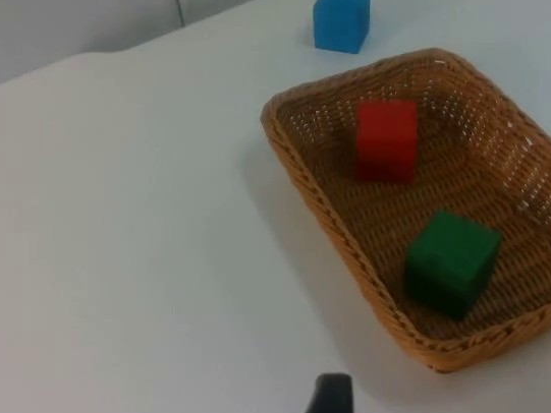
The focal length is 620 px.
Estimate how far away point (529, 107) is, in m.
0.617
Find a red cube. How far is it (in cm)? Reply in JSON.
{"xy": [385, 140], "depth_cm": 51.0}
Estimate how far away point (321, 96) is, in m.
0.552
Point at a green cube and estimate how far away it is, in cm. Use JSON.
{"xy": [451, 261], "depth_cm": 42.1}
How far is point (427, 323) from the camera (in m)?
0.450
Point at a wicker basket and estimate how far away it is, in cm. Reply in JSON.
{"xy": [326, 208], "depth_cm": 45.9}
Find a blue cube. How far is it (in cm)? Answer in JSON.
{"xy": [343, 17], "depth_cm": 66.0}
